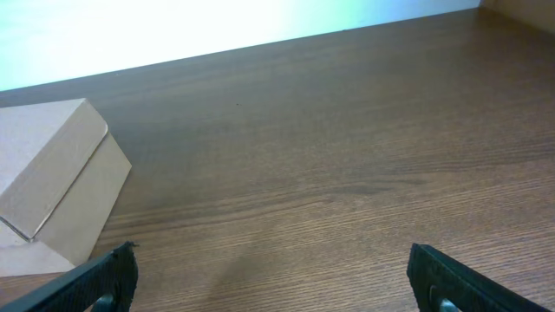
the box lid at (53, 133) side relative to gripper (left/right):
left
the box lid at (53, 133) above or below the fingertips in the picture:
above
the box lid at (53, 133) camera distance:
9.3 inches
